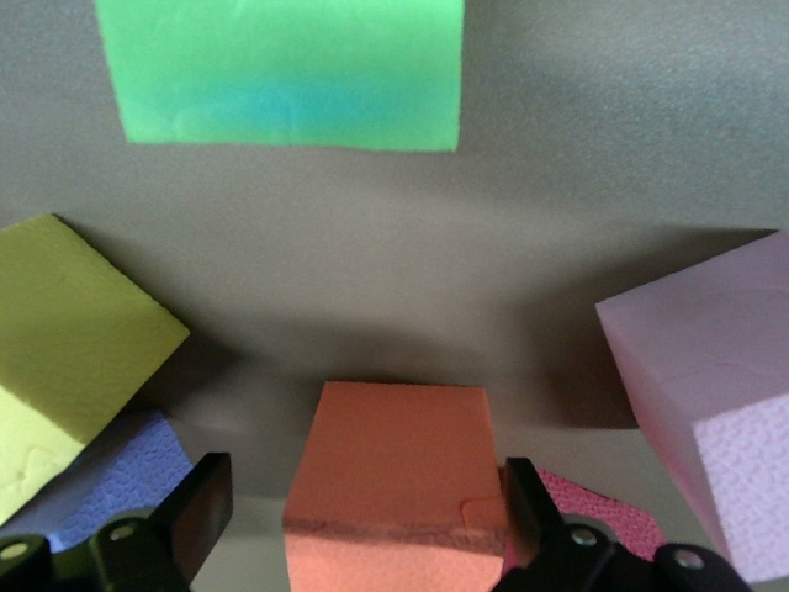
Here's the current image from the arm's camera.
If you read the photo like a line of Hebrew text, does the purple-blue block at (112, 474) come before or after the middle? After
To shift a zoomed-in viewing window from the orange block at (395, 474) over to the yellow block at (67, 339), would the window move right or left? Left
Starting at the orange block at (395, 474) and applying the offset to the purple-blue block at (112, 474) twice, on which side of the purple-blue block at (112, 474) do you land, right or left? Left
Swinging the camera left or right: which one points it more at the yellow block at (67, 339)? Left
